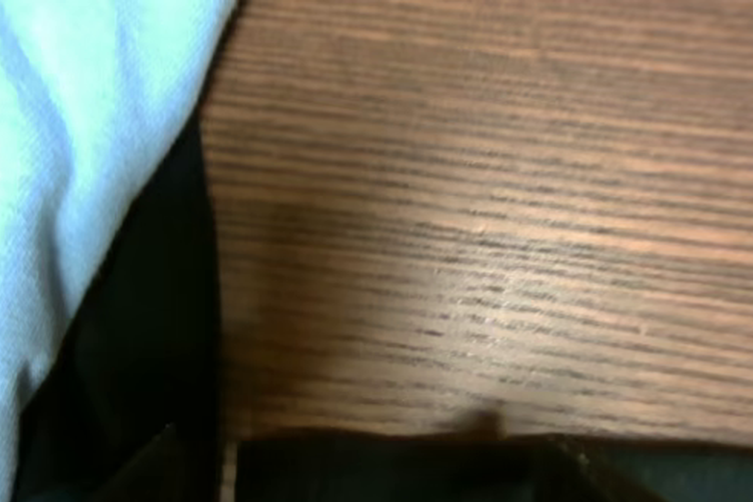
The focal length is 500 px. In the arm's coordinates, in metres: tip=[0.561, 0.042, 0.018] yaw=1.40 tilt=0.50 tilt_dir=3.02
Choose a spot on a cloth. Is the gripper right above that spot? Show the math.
Cloth: pixel (34, 92)
Where the gripper would land: (359, 425)
Offset right in the picture: about -0.061 m
Offset up in the picture: about 0.068 m
Picture right, in the arm's axes = (cos(yaw), sin(yaw)) = (cos(1.40), sin(1.40)) = (0.170, 0.985)
Picture up, in the arm's axes = (-sin(yaw), cos(yaw)) = (-0.985, 0.170)
Move = offset right * picture right + offset up * picture up = -0.061 * (0.170, 0.985) + 0.068 * (-0.985, 0.170) = (-0.077, -0.049) m
Goal = tip + move = (0.561, 0.042) + (-0.077, -0.049) = (0.484, -0.007) m
Length of the move = sqrt((-0.077)^2 + (-0.049)^2) = 0.091 m
Lined up (within 0.02 m)? 0.091 >= 0.02, so no
